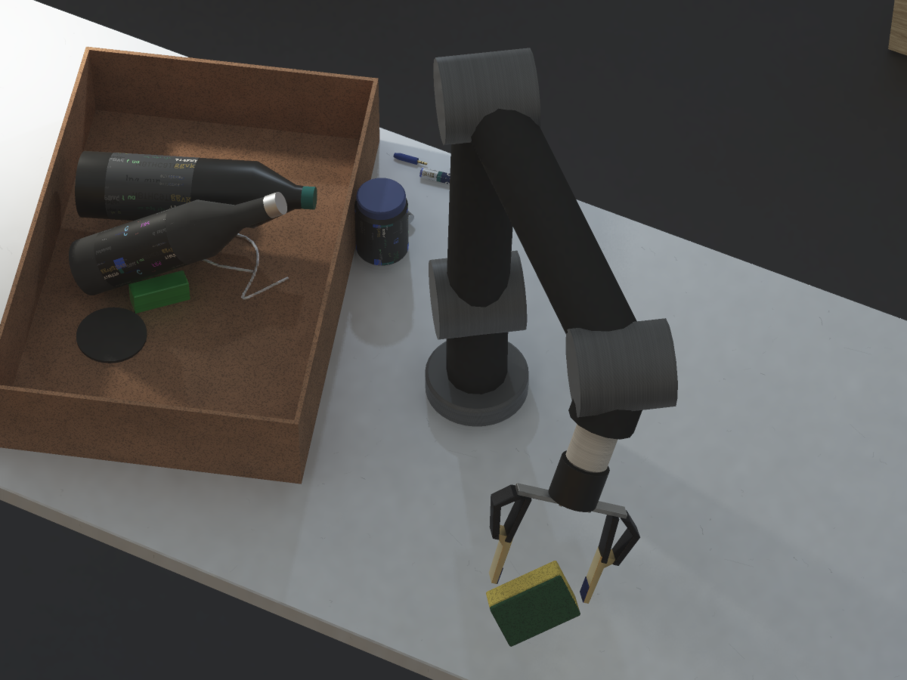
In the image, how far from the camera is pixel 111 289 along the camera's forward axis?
181.24 inches

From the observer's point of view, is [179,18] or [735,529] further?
[179,18]

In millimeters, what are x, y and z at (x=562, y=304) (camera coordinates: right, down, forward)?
(122, -39, 3947)

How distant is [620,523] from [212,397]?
553 mm

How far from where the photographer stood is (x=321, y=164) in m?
4.79

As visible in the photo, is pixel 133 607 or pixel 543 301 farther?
pixel 133 607

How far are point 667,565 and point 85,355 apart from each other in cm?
81.2

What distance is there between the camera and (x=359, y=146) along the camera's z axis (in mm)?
4650

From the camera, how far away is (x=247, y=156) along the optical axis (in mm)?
4799

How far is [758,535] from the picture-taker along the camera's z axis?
438.9 cm

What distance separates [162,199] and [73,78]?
1.218 ft

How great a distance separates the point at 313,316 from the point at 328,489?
28.5 centimetres

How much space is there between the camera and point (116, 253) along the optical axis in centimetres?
455.8

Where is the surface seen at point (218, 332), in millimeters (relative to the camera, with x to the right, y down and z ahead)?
(-306, -10, 4598)

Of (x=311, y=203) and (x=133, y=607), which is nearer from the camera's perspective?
(x=311, y=203)

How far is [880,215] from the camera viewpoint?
5549mm

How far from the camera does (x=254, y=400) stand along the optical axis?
4.52 m
